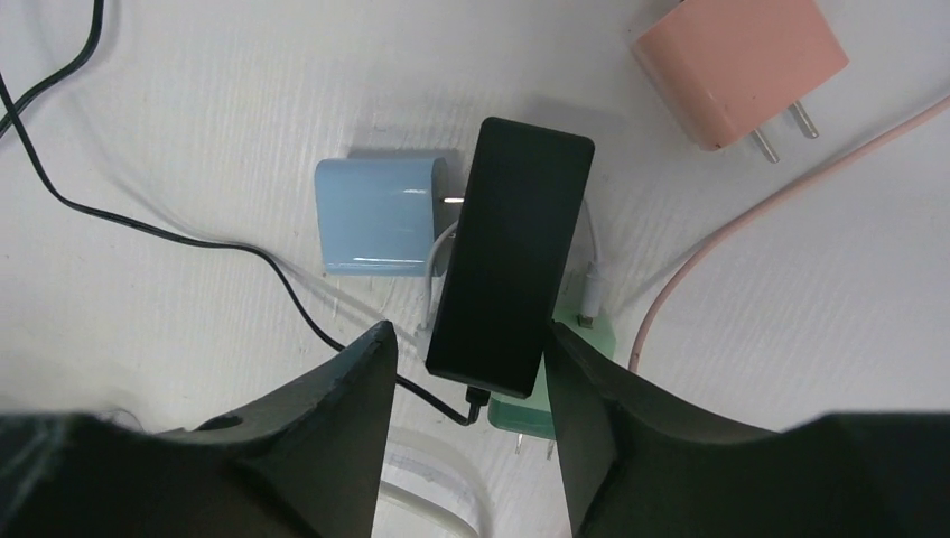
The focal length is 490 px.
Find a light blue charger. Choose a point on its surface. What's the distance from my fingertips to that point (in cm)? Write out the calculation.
Where the fingertips would meet: at (470, 331), depth ≈ 14.9 cm
Light blue charger: at (378, 193), depth ≈ 16.3 cm
Ahead = object depth - fingertip depth = 16.3 - 14.9 = 1.4 cm
Right of the fingertips ≈ -3.1 cm
Down from the fingertips ≈ -4.5 cm
Straight-line distance = √(ahead² + right² + down²) = √(1.4² + (-3.1)² + (-4.5)²) = 5.6 cm
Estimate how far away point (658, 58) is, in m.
0.142
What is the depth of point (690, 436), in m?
0.062
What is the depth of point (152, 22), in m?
0.174
